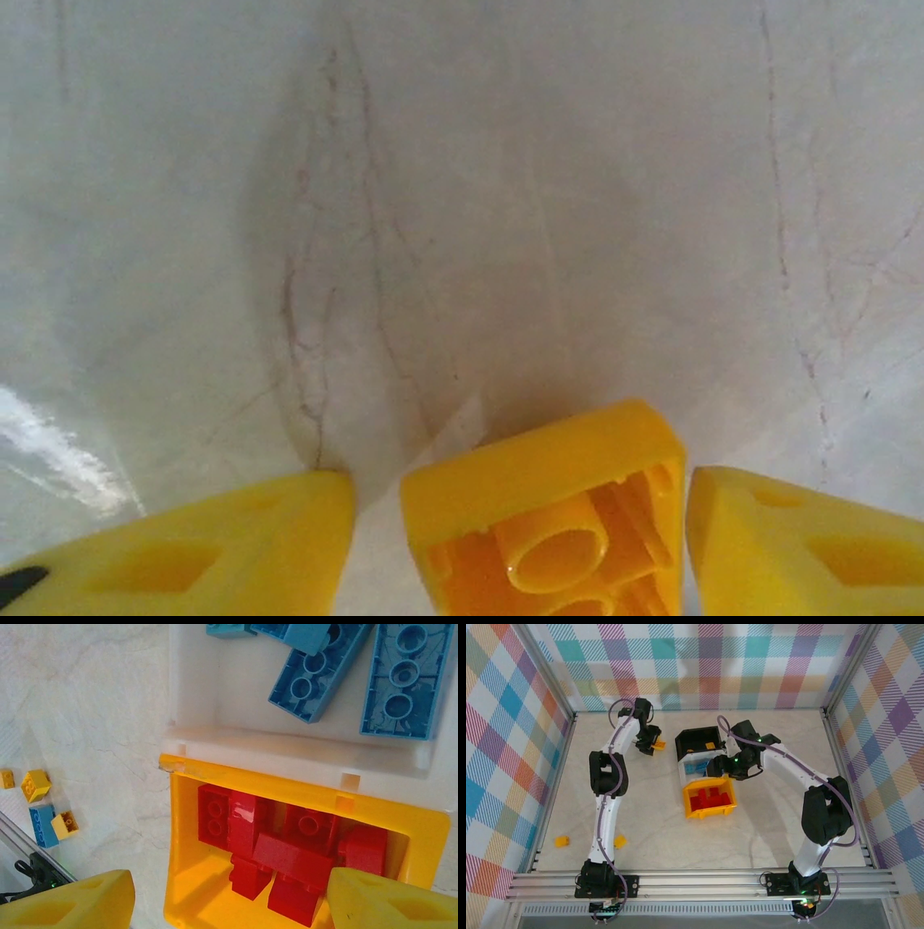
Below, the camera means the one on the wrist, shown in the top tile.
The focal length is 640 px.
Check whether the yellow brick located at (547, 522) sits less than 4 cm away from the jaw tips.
Yes
